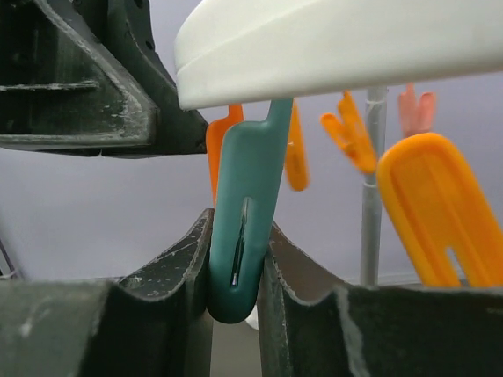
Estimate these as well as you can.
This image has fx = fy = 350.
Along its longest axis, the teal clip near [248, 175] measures 0.06 metres.
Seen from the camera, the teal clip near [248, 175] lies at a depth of 0.09 metres.
